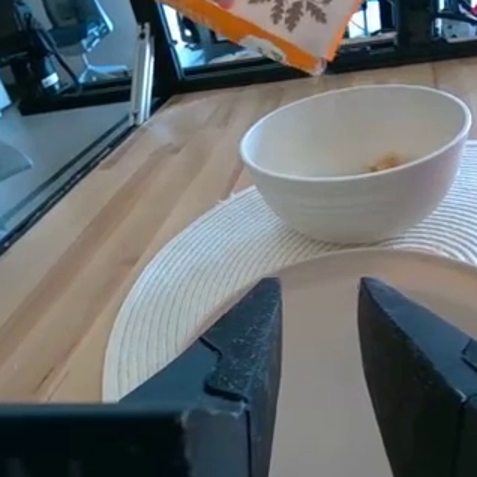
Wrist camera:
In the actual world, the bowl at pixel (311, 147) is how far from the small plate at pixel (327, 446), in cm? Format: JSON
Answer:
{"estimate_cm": 23.3}
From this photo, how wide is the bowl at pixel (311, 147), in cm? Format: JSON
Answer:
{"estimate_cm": 12.2}
